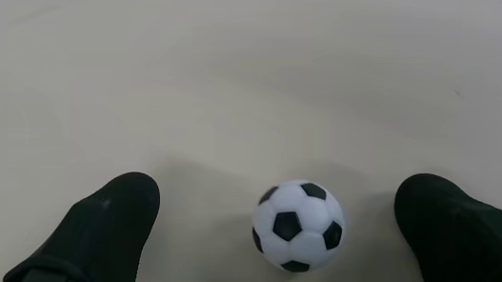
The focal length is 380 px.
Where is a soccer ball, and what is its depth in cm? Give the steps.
Location: (299, 218)
Edges: (257, 208), (340, 244)
Size in pixels = sqrt((340 - 257)^2 + (244 - 208)^2) = 90 px
Real size ≈ 2.0 cm
Depth = focal length * real size / size in pixels = 380 * 2.0 / 90 = 8.4 cm
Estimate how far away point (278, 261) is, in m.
0.08
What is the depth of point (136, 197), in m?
0.09
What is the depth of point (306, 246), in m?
0.08
